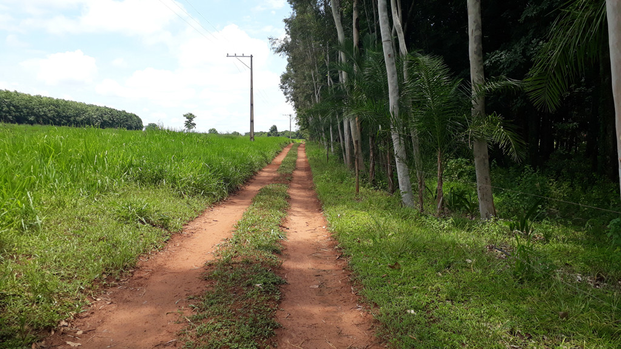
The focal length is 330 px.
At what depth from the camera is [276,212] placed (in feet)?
21.2

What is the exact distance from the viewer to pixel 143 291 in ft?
11.4

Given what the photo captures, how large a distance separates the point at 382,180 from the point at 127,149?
23.1 ft

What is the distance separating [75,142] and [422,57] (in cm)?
669

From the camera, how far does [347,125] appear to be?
40.0 ft

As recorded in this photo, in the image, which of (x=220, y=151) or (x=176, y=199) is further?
(x=220, y=151)

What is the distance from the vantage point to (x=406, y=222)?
5.65m

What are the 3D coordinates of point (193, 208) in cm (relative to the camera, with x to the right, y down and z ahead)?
(-230, 67, 646)

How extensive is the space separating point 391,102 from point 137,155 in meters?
5.58

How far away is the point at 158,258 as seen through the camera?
431cm

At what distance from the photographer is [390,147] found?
27.8 feet

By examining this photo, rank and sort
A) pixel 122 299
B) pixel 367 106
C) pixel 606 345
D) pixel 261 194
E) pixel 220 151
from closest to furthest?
pixel 606 345, pixel 122 299, pixel 367 106, pixel 261 194, pixel 220 151

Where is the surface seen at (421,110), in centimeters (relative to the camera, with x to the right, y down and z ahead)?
(198, -114, 585)

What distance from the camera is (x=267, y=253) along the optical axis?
4.32 metres

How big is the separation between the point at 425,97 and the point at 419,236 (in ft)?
7.96

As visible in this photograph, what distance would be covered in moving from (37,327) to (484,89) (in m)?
6.11

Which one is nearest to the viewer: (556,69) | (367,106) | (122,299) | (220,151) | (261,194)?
(122,299)

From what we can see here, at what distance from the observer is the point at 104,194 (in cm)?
550

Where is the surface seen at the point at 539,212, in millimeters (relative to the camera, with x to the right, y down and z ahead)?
(4149, 687, 5973)

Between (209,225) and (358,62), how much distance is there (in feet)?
18.8

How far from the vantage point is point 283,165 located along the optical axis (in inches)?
651

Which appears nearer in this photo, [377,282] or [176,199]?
[377,282]

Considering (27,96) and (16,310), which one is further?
(27,96)
